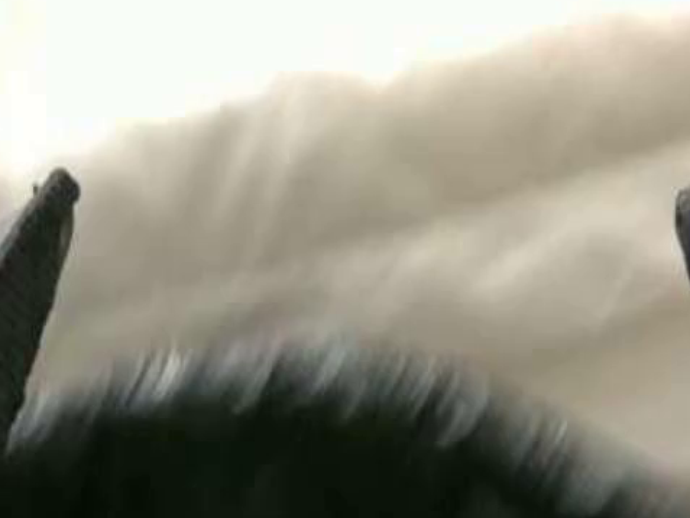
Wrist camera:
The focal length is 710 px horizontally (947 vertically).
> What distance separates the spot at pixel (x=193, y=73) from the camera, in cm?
I'd estimate 16.4 cm.
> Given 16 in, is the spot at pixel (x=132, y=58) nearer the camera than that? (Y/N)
Y
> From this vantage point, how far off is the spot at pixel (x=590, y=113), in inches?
Close to 7.3 in.
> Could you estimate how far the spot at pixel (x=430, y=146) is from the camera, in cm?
Around 18.0 cm.
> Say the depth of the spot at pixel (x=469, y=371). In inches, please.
I'd estimate 8.0 in.
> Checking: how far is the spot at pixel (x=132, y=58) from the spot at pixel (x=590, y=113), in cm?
Close to 11.6 cm.
